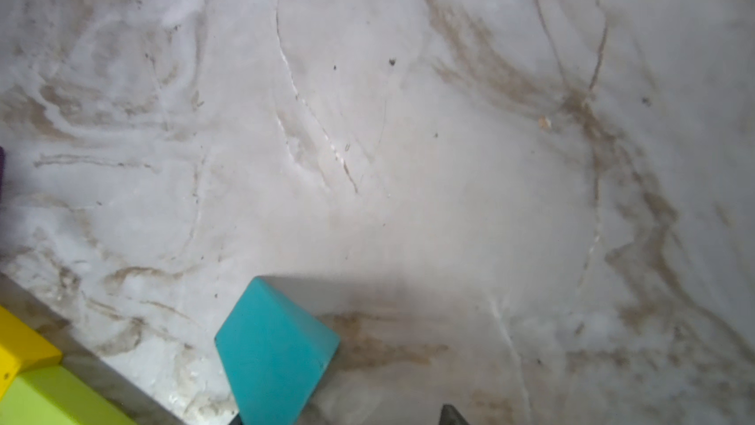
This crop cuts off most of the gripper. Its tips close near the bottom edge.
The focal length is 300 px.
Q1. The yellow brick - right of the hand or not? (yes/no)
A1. no

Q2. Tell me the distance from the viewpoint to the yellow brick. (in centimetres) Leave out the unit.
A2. 10.5

